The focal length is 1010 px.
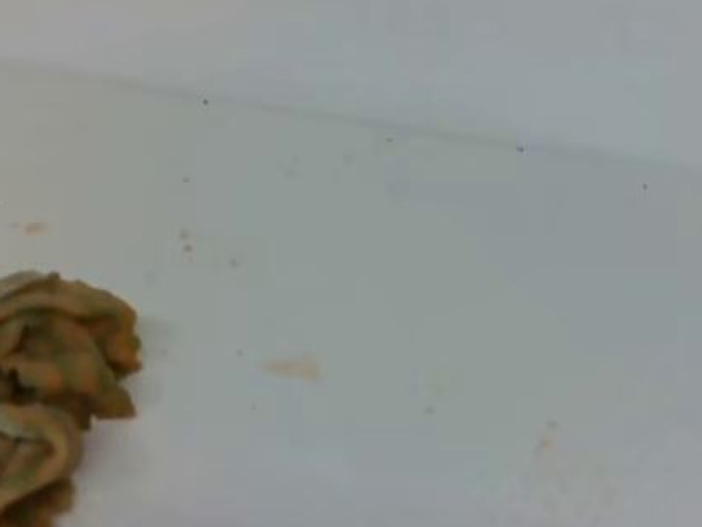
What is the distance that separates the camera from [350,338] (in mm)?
432

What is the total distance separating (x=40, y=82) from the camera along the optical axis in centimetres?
57.1

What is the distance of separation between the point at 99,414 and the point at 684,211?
34.5 centimetres

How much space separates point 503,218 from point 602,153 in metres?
0.105

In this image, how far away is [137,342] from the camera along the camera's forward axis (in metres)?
0.392

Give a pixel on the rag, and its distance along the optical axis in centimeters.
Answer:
[2,410], 32.1 centimeters

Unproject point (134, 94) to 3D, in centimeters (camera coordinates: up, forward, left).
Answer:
(9.4, 58.0, 12.1)

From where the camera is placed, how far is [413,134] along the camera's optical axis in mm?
595

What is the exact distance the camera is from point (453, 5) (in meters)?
0.570

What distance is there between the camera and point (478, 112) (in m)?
0.603

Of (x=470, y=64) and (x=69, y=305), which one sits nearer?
(x=69, y=305)

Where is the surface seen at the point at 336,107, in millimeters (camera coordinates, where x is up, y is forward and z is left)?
(91, 606, 8)

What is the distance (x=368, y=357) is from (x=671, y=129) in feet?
0.894

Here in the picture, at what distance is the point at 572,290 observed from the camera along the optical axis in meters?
0.488

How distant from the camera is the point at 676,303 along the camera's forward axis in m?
0.489

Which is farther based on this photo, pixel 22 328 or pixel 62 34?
pixel 62 34

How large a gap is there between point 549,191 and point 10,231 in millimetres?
281

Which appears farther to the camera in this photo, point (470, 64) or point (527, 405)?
point (470, 64)
